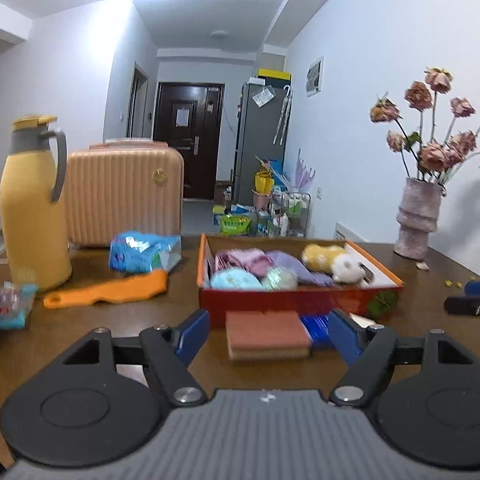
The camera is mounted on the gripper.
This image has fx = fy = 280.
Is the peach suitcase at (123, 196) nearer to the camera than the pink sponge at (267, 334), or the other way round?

Should be the pink sponge.

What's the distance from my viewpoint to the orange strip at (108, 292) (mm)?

It's 425 millimeters away.

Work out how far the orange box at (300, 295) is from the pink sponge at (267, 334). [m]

It's about 0.077 meters.

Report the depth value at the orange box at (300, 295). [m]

Its depth is about 0.385 meters.

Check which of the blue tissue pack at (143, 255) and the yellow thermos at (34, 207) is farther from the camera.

The blue tissue pack is more distant.

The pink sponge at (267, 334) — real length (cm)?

Approximately 10.6 centimeters.

